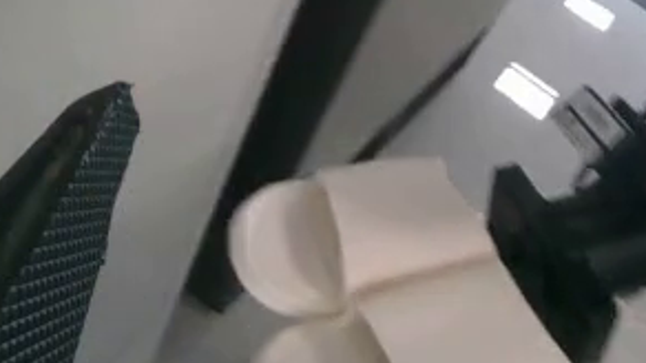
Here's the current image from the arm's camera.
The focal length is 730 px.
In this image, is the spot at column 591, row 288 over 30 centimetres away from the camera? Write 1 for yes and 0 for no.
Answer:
1
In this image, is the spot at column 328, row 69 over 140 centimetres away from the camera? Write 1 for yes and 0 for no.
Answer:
0
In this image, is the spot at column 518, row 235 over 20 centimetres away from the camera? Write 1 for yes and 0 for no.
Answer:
1
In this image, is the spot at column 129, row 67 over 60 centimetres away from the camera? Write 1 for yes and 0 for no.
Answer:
0
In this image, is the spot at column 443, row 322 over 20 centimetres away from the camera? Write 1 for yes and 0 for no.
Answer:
1
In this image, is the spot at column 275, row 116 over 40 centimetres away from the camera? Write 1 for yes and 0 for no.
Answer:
1
